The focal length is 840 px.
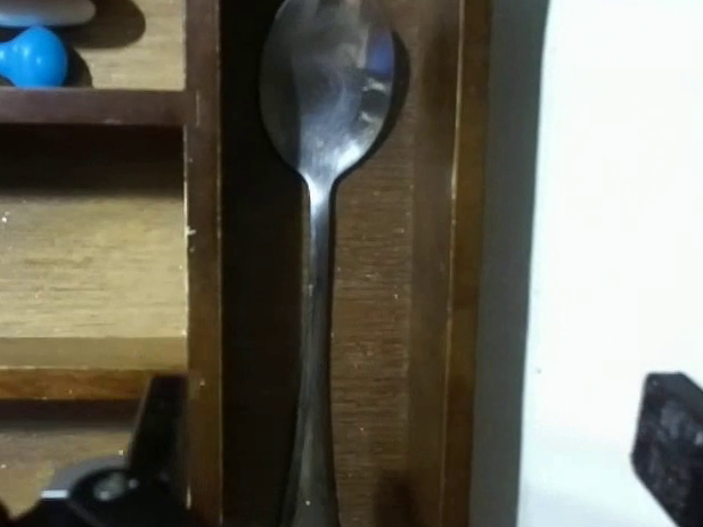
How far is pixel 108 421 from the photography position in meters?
0.253

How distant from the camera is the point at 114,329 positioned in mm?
252

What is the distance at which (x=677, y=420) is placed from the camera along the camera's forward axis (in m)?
0.151

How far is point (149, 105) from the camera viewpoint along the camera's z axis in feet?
0.679

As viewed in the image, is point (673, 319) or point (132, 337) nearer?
point (132, 337)

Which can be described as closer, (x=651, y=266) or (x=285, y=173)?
(x=285, y=173)

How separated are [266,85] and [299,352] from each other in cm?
8.2

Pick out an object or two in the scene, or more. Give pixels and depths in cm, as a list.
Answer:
- metal spoon (328, 75): 24.9 cm

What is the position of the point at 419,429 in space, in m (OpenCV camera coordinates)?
(0.020, 0.050, 0.253)

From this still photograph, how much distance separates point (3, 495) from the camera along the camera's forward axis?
0.250m

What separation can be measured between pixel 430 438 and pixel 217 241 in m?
0.085

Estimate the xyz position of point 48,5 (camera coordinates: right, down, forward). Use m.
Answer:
(-0.085, -0.072, 0.229)

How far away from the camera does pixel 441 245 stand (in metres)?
0.233

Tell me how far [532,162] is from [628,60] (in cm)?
4.3

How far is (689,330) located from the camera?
291 mm

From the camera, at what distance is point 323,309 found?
0.855 feet

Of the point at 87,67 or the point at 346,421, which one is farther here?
the point at 346,421

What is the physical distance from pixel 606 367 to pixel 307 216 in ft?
0.373
